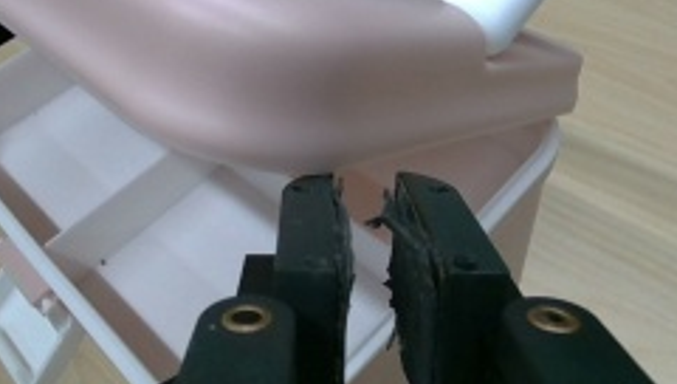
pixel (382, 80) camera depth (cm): 10.5
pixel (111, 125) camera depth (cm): 26.9
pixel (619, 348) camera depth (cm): 6.6
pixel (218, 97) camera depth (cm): 9.4
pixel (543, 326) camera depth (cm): 7.0
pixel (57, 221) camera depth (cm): 23.5
